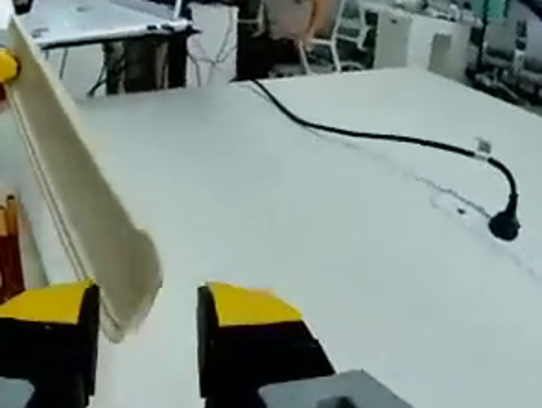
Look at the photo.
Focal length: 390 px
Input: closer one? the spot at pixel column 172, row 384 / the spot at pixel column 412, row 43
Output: That would be the spot at pixel column 172, row 384.
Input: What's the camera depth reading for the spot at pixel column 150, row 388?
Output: Looks like 0.20 meters.
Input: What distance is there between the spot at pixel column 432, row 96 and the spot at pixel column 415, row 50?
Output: 2.58 meters or so.
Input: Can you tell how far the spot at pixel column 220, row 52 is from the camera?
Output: 1.95 meters or so.
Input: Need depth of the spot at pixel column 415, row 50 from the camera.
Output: Approximately 3.00 meters.
